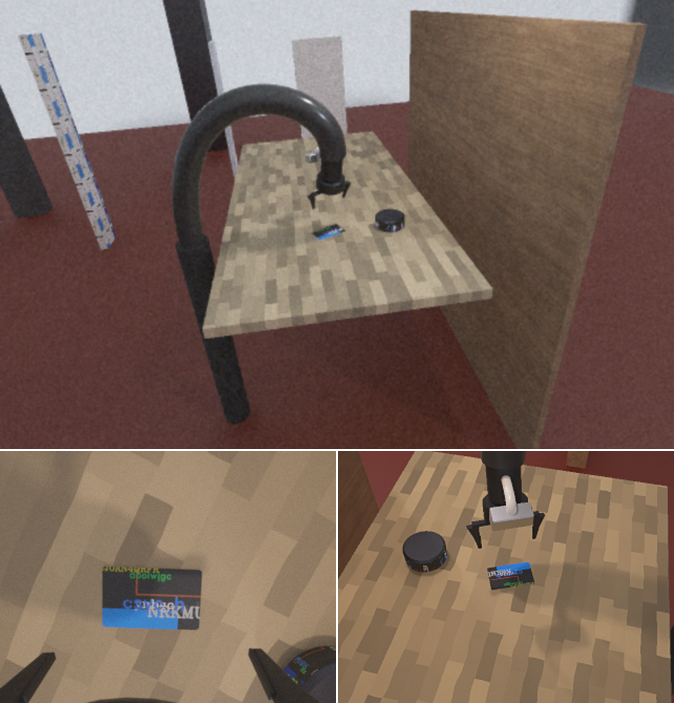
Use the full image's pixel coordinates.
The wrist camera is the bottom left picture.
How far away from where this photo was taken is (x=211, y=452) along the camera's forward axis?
0.186 m

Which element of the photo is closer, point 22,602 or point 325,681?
point 325,681

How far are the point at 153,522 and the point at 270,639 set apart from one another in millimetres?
147

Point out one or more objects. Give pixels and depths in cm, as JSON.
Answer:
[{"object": "can", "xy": [316, 672], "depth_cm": 17.8}, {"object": "card", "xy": [151, 598], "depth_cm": 20.0}]

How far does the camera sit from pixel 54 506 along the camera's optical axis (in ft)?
0.623

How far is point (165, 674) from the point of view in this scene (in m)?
0.210

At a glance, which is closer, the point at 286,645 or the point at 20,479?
the point at 20,479

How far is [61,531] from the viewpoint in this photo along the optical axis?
7.58 inches

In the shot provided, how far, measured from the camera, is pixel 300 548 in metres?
0.196

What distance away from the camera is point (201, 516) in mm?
192

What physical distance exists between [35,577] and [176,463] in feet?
0.503

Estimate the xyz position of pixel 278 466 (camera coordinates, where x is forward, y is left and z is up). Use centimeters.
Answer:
(18.7, -9.1, 9.1)

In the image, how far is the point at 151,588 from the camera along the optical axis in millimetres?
199

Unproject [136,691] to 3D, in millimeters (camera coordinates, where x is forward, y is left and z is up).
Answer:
(212, 29, -106)

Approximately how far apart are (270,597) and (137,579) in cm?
11.8

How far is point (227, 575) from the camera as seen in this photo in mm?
199

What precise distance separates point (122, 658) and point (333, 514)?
22.2 centimetres
